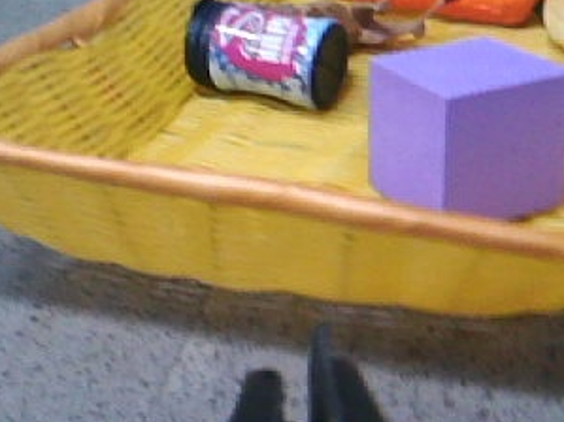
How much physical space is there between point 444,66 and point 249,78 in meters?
0.137

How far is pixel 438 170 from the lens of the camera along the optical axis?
1.186ft

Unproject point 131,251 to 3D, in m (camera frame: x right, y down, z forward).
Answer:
(-0.055, 0.015, 0.341)

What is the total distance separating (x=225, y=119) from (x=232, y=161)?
1.90 inches

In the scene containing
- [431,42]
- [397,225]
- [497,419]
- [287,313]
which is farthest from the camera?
[431,42]

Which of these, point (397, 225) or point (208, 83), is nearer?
point (397, 225)

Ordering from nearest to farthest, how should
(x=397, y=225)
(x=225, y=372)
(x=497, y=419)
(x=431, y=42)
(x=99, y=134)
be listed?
(x=397, y=225) < (x=497, y=419) < (x=225, y=372) < (x=99, y=134) < (x=431, y=42)

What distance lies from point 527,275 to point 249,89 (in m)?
0.240

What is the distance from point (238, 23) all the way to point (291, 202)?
219mm

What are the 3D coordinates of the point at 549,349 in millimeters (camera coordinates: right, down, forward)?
(96, 50, 337)

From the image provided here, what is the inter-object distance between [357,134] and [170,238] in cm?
17.2

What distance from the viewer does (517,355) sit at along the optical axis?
0.334 m

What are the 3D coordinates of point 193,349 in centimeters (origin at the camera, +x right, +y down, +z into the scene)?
(-3.2, 5.1, 34.2)

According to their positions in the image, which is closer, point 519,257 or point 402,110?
point 519,257

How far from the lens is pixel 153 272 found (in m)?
0.349

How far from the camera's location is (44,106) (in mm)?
411

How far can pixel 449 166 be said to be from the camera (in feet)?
1.177

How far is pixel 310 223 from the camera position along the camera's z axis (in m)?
0.292

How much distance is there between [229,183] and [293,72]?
0.187 m

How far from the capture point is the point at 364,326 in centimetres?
35.0

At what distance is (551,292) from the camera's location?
298mm

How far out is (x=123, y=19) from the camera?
492 mm

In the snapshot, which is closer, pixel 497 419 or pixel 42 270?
pixel 497 419
